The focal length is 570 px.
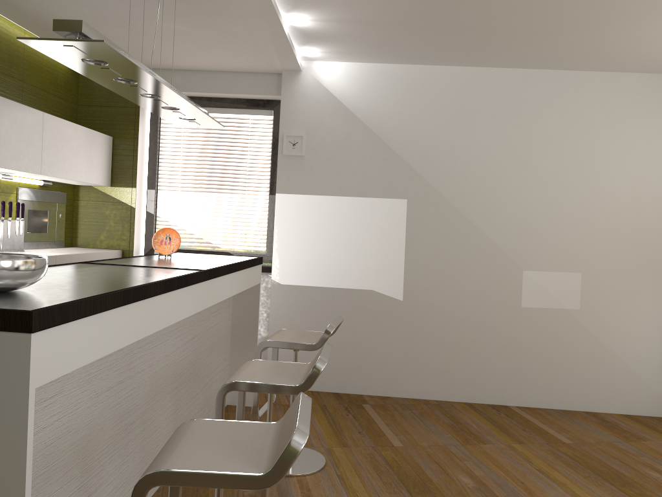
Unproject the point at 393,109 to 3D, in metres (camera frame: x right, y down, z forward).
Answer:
(0.51, -1.14, 4.72)

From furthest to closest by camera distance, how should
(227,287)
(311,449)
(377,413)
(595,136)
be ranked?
(595,136)
(377,413)
(311,449)
(227,287)

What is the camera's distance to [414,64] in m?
4.69

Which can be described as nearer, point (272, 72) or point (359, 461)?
point (359, 461)

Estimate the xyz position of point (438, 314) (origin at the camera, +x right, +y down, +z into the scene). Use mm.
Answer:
(891, 548, 4745)

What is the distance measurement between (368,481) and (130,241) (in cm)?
303

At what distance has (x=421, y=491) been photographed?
306 cm

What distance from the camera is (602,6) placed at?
10.9 ft

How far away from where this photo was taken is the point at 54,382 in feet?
6.18

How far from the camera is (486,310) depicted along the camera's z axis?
472cm

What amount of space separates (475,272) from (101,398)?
10.7ft

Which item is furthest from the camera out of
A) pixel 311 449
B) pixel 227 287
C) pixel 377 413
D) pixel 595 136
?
pixel 595 136

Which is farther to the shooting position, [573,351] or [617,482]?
[573,351]

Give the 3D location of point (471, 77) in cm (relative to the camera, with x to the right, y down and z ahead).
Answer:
(115, -139, 467)

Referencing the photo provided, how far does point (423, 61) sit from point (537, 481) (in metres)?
3.16

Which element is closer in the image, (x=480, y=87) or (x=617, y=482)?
(x=617, y=482)

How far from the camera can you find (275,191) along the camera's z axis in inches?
200

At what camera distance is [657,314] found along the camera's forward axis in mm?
4625

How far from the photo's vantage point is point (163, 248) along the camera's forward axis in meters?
3.66

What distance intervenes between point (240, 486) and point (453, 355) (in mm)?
3541

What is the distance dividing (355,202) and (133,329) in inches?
118

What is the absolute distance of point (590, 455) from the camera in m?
3.71

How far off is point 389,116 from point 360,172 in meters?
0.52
